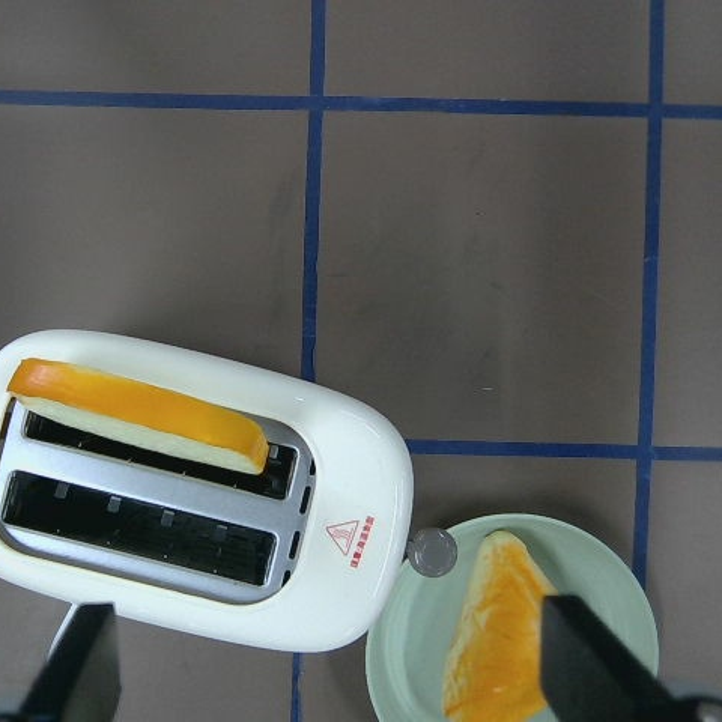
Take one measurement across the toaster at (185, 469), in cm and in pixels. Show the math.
Actual size ≈ 13.0 cm
Edges: (148, 621), (214, 357)
Size in the image = √((214 − 148)² + (621 − 357)²) = 272 px
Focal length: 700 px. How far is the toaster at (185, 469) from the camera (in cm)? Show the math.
Depth = focal length × actual size / size in the image = 700 × 13.0 / 272 = 33.5 cm
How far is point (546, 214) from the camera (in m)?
0.492
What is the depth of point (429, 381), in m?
0.495
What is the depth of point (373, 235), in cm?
49.3
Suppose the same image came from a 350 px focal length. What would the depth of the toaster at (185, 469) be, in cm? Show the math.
Depth = focal length × actual size / size in the image = 350 × 13.0 / 272 = 16.7 cm
